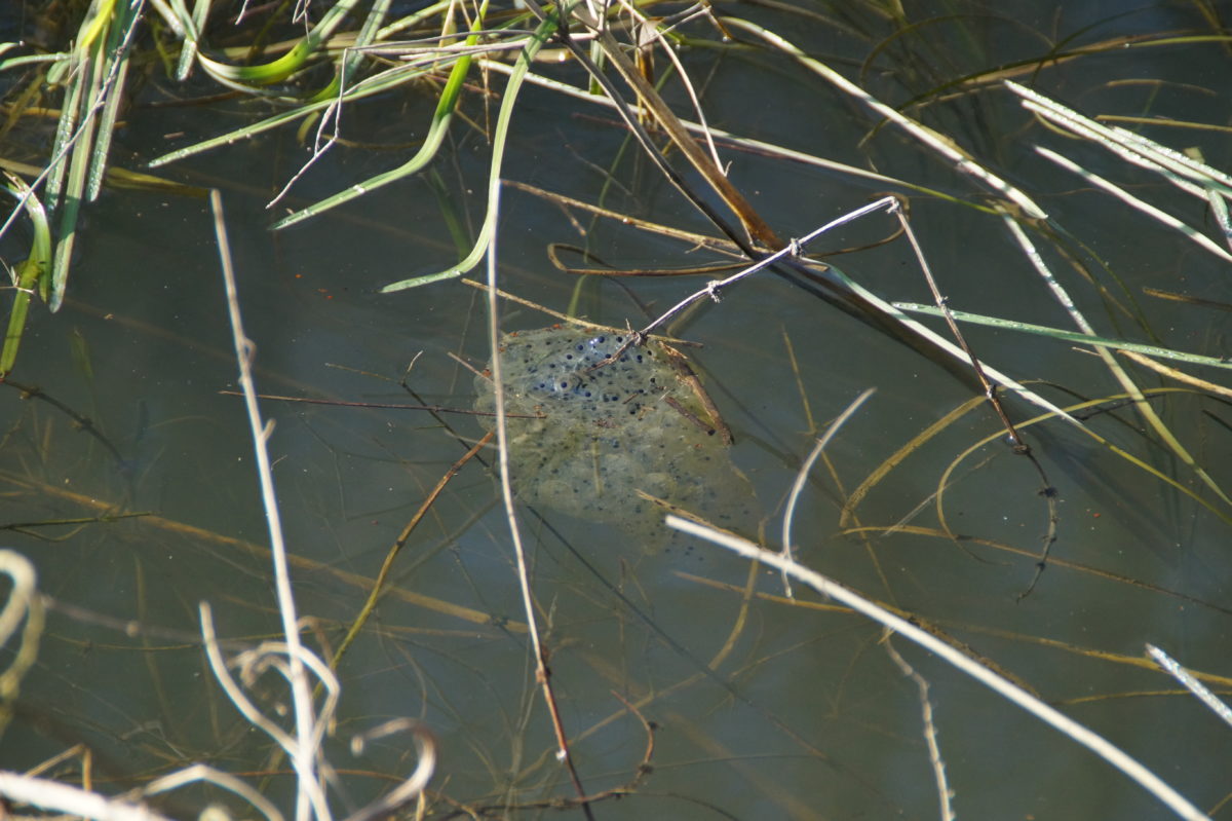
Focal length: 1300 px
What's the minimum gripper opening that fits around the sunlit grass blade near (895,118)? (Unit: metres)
The physical width of the sunlit grass blade near (895,118) comes out to 0.005 meters.
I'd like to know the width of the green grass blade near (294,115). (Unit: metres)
The width across the green grass blade near (294,115) works out to 0.005 meters.
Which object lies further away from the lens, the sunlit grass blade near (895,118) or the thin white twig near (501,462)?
In this photo, of the sunlit grass blade near (895,118) and the thin white twig near (501,462), the more distant one is the sunlit grass blade.
